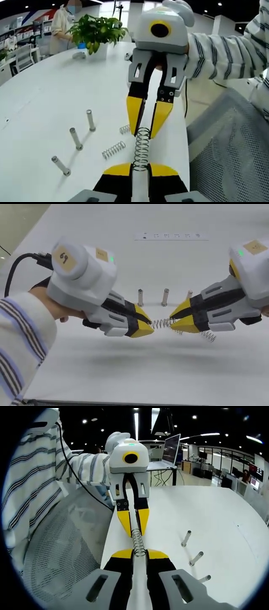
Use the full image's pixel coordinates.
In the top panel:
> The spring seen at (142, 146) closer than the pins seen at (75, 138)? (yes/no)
Yes
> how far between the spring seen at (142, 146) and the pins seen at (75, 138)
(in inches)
5.7 in
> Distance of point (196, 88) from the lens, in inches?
95.8 in
